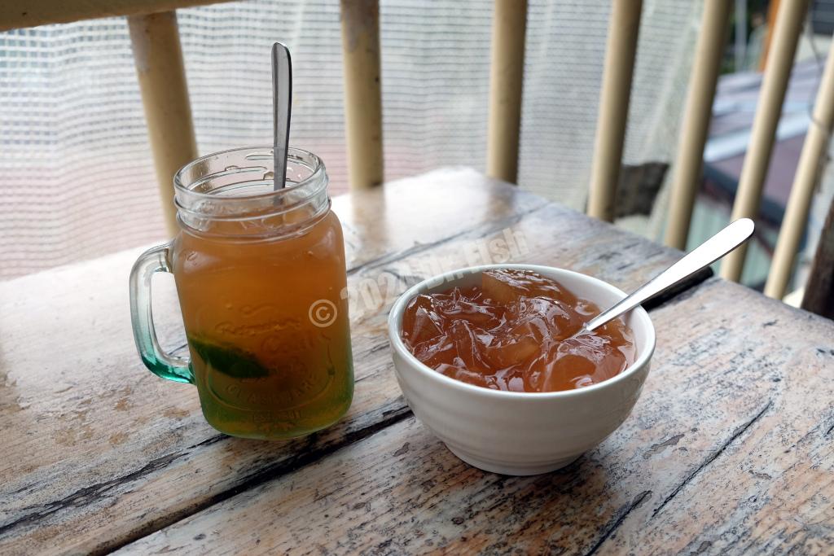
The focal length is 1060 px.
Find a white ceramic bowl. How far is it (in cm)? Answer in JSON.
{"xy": [515, 412], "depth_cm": 45.4}
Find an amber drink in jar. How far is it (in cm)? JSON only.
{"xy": [256, 295], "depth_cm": 48.7}
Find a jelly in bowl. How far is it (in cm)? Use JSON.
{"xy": [518, 377], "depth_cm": 47.8}
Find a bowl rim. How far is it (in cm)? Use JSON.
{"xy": [506, 393], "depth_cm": 45.2}
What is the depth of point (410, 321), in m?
0.508
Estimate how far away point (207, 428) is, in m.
0.540
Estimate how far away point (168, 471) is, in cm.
51.2
